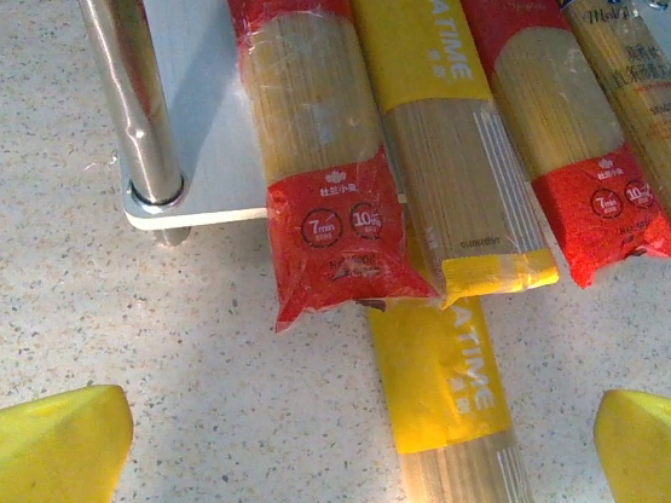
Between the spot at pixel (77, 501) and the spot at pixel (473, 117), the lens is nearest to the spot at pixel (77, 501).
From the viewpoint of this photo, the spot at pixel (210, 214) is 0.27 m away.
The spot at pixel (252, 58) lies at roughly 0.28 m from the camera.
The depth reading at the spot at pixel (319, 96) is 0.27 m.
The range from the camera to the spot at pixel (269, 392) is 0.30 m.
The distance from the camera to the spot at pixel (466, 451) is 0.28 m.
